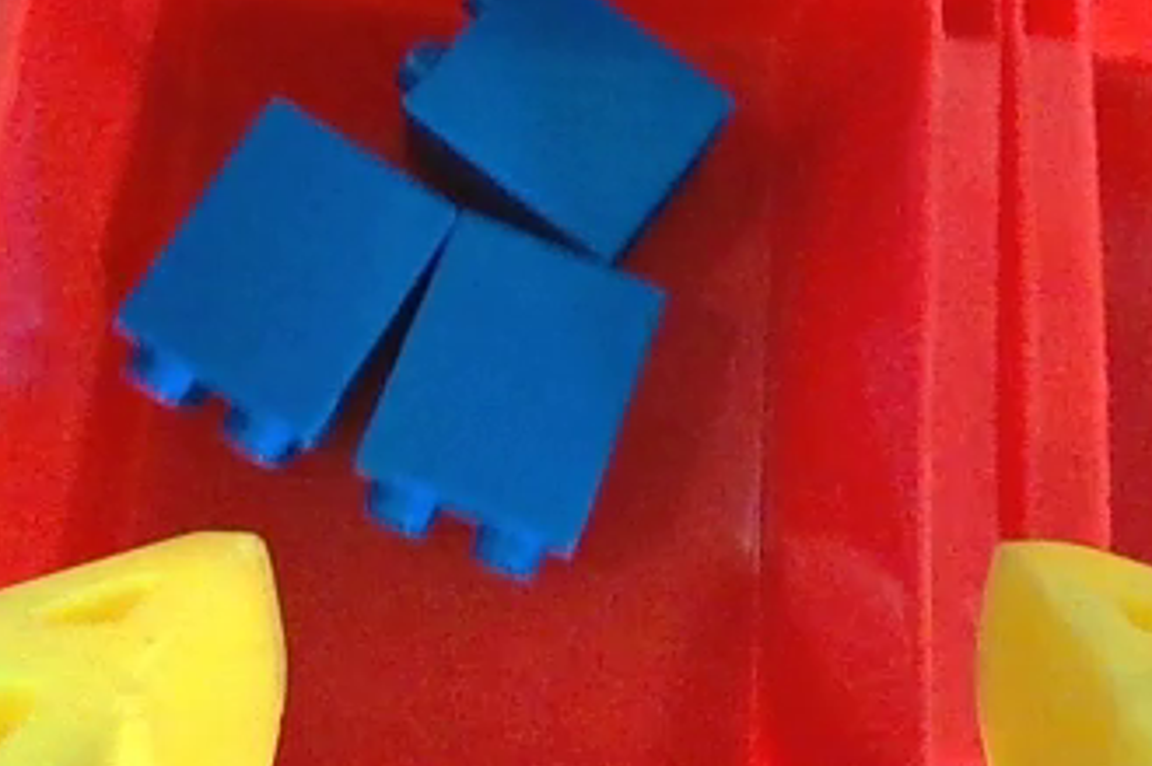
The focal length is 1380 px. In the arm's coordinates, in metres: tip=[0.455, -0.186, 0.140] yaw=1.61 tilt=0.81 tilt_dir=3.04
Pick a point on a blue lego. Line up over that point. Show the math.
Blue lego: at (565, 120)
Going straight down, the gripper lands at: (513, 592)
Gap right in the picture ≈ 0.004 m
Gap up in the picture ≈ 0.066 m
Picture right, in the arm's axes = (cos(yaw), sin(yaw)) = (cos(1.61), sin(1.61)) = (-0.039, 0.999)
Picture up, in the arm's axes = (-sin(yaw), cos(yaw)) = (-0.999, -0.039)
Move = gap right × picture right + gap up × picture up = 0.004 × (-0.039, 0.999) + 0.066 × (-0.999, -0.039) = (-0.066, 0.001) m
Target = tip + move = (0.455, -0.186) + (-0.066, 0.001) = (0.389, -0.185) m
Length of the move = √((-0.066)² + 0.001²) = 0.066 m
Already lined up (within 0.02 m)? 0.066 ≥ 0.02, so no
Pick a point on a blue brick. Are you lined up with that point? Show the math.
Blue brick: at (502, 407)
Going straight down, the gripper lands at: (513, 592)
Gap right in the picture ≈ -0.004 m
Gap up in the picture ≈ 0.024 m
Picture right, in the arm's axes = (cos(yaw), sin(yaw)) = (cos(1.61), sin(1.61)) = (-0.039, 0.999)
Picture up, in the arm's axes = (-sin(yaw), cos(yaw)) = (-0.999, -0.039)
Move = gap right × picture right + gap up × picture up = -0.004 × (-0.039, 0.999) + 0.024 × (-0.999, -0.039) = (-0.024, -0.005) m
Target = tip + move = (0.455, -0.186) + (-0.024, -0.005) = (0.431, -0.191) m
Length of the move = √((-0.024)² + (-0.005)²) = 0.025 m
Lined up (within 0.02 m)? 0.025 ≥ 0.02, so no
